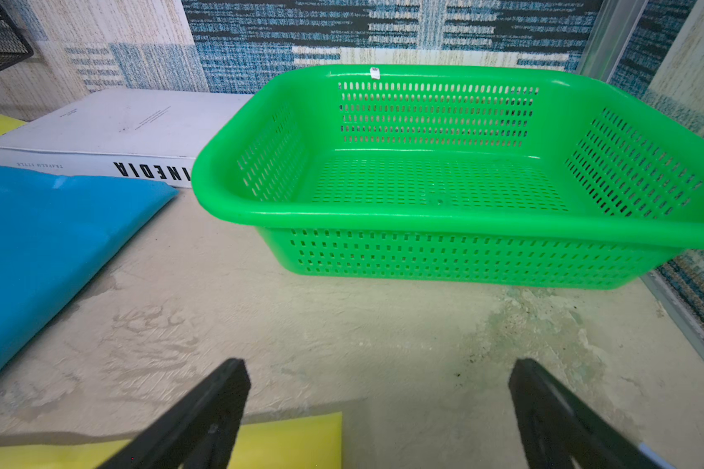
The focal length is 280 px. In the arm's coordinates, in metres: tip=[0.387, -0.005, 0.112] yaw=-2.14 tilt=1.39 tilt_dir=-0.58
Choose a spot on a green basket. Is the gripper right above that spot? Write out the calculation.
Green basket: at (461, 221)
Going straight down, the gripper lands at: (377, 467)
Error right in the picture ≈ 0.044 m
Error up in the picture ≈ 0.079 m
Picture right, in the arm's axes = (cos(yaw), sin(yaw)) = (cos(-2.14), sin(-2.14)) = (-0.539, -0.842)
Picture up, in the arm's axes = (-sin(yaw), cos(yaw)) = (0.842, -0.539)
Move = error right * picture right + error up * picture up = 0.044 * (-0.539, -0.842) + 0.079 * (0.842, -0.539) = (0.043, -0.080) m
Target = tip + move = (0.387, -0.005) + (0.043, -0.080) = (0.430, -0.085) m
Length of the move = sqrt(0.043^2 + (-0.080)^2) = 0.091 m
Lined up (within 0.02 m)? 0.091 >= 0.02, so no
